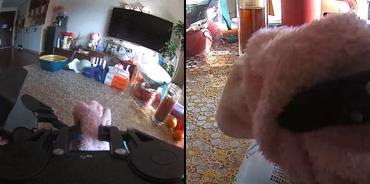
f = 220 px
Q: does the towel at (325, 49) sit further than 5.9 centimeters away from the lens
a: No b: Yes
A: b: Yes
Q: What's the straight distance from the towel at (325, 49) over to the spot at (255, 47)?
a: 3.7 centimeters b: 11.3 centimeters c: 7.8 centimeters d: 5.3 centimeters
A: a: 3.7 centimeters
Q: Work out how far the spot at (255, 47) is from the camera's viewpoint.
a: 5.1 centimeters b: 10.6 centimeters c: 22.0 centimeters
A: b: 10.6 centimeters
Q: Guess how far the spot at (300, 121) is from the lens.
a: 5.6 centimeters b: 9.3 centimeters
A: b: 9.3 centimeters
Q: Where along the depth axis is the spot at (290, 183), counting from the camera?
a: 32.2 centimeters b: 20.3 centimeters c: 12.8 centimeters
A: c: 12.8 centimeters
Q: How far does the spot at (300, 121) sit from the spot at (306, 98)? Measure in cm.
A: 1.1 centimeters.
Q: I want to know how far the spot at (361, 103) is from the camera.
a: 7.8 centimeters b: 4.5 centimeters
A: a: 7.8 centimeters
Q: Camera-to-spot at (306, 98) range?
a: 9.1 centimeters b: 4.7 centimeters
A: a: 9.1 centimeters
